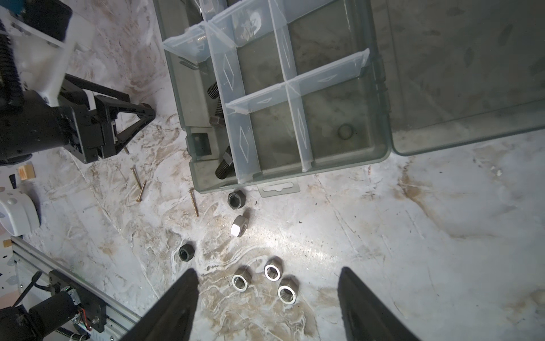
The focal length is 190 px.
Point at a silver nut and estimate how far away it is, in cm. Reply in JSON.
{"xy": [241, 220], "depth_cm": 24.0}
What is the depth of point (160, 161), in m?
0.300
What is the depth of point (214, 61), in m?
0.179
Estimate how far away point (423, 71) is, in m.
0.171
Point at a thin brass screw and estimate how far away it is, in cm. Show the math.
Pixel: (196, 211)
Endpoints: (190, 188), (195, 214)
Span in pixels = √((195 − 190)² + (214 − 188)²) = 26 px
Actual span ≈ 3.8 cm
Depth = focal length × actual span / span in pixels = 190 × 3.8 / 26 = 27.8 cm
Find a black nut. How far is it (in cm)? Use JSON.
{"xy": [237, 198], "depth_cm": 25.5}
